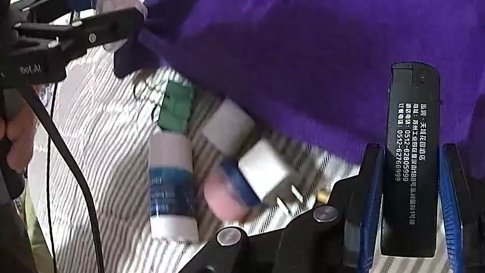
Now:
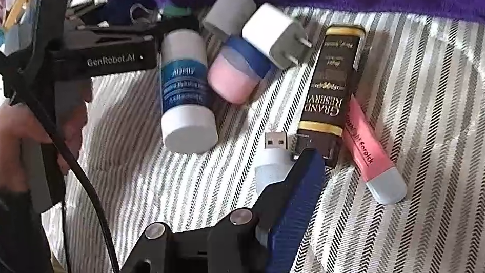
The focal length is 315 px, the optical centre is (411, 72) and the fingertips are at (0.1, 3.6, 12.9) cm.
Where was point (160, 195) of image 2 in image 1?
[158, 265]
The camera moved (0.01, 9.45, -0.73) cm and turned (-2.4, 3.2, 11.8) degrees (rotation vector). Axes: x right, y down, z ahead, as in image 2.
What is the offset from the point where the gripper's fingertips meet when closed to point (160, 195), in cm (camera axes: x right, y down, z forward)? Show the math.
In image 1: (158, 265)
Lens distortion: too large to triangulate
Estimated depth ≈ 14.6 cm
Right of the camera ≈ -16.5 cm
Down from the camera ≈ 8.1 cm
Offset = (right, down, depth) − fingertips = (-16.5, 8.1, 14.6) − (0.1, 3.6, 12.9) = (-16.6, 4.5, 1.7) cm
Would closing now pinch that exact spot? no
